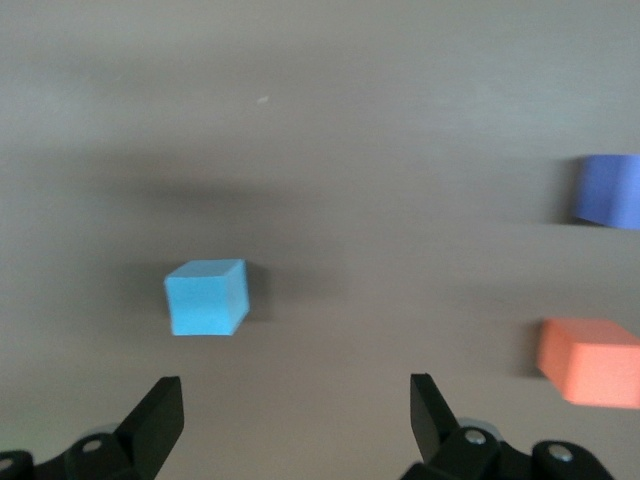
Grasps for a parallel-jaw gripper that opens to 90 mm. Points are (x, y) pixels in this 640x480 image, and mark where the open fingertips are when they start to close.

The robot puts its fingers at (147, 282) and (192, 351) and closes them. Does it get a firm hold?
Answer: No

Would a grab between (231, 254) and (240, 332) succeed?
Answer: Yes

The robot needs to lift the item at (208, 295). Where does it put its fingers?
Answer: [[174, 265], [243, 324]]

